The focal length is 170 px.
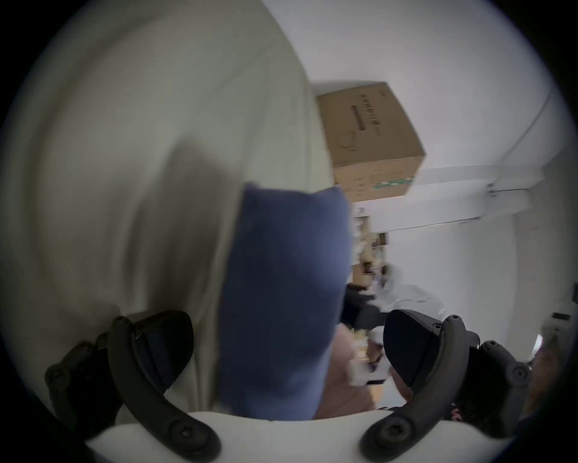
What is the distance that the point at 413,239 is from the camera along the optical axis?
2700mm

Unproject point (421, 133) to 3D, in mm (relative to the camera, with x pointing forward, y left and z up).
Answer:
(1108, -1248, 933)

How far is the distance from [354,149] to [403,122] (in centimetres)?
32.8

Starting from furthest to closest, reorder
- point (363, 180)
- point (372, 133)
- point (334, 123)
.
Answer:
point (363, 180), point (334, 123), point (372, 133)

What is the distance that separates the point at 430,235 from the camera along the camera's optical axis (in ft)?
8.356

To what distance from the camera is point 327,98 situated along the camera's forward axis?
0.830 meters

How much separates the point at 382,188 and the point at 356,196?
7.82 inches

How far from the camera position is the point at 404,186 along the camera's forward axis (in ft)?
3.064

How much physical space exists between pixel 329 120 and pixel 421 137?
1.163m

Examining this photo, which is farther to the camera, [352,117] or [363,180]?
[363,180]

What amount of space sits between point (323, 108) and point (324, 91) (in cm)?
19.6

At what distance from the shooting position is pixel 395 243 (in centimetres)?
285.5

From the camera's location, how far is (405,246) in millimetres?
2758

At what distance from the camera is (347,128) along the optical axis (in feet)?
2.468

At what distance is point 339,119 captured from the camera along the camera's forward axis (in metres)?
0.779

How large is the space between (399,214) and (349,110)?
2540mm

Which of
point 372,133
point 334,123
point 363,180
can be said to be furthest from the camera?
point 363,180

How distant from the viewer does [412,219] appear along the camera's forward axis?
2.565 metres

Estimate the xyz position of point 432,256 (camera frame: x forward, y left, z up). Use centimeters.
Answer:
(249.3, -273.3, -45.3)

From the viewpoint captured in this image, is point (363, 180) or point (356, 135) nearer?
point (356, 135)

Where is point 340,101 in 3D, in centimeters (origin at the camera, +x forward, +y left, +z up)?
(79.3, -30.1, 77.7)

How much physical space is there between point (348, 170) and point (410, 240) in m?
2.821
